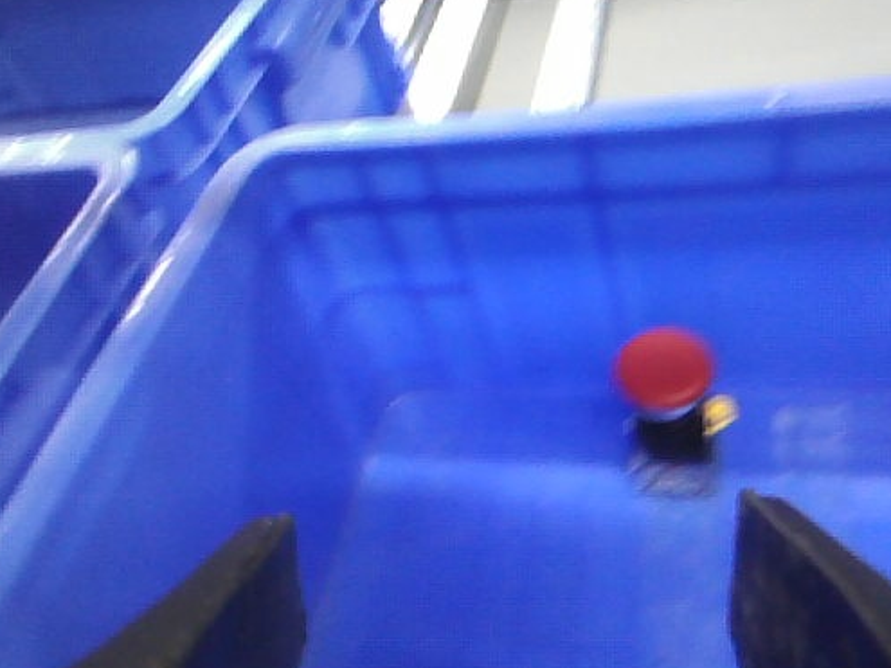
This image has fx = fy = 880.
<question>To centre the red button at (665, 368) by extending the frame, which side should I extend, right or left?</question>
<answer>Right</answer>
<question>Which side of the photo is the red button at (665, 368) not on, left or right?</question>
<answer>Left</answer>
